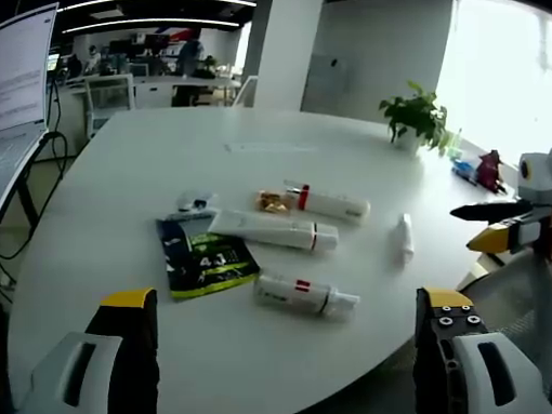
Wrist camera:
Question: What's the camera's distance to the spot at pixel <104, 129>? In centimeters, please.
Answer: Its depth is about 63.6 centimeters.

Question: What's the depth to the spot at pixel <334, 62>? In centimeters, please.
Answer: That's 287.8 centimeters.

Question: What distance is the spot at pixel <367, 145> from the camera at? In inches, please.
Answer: It's about 36.1 inches away.

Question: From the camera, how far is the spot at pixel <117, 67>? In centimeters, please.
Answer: Close to 332.6 centimeters.

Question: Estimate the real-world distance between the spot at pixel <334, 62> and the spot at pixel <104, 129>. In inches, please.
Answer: About 130.3 inches, straight-line.

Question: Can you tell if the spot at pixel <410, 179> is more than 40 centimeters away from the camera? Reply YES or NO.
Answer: YES

